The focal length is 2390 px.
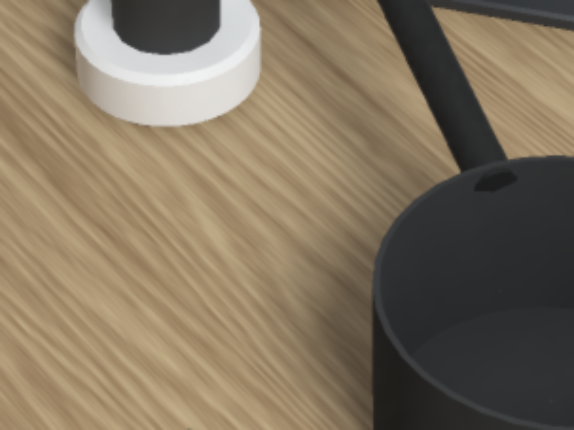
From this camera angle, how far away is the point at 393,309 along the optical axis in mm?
1075

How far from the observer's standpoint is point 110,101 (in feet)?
4.069

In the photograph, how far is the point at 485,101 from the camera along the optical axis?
1.261 m

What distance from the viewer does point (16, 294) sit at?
115.3 centimetres

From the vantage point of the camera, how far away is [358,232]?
1186 millimetres

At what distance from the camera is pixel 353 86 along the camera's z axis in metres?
1.270

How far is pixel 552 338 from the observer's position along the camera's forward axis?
3.691ft

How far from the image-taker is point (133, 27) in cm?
122.8

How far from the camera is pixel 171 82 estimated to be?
1222 mm
